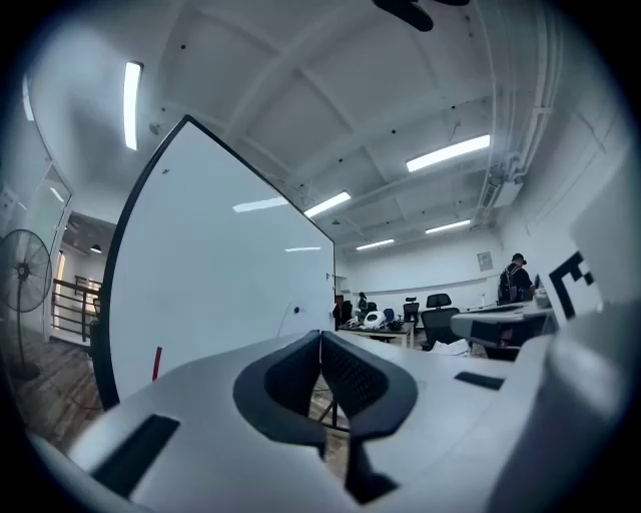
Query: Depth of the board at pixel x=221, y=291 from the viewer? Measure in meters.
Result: 0.383 meters.
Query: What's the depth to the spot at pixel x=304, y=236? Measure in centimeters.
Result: 88.5 centimeters.
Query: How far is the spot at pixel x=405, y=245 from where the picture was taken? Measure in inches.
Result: 222.3 inches.
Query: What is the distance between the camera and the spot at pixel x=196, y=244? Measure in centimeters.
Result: 33.1 centimeters.
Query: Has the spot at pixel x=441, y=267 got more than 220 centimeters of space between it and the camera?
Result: Yep.
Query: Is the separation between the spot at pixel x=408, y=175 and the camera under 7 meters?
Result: Yep.
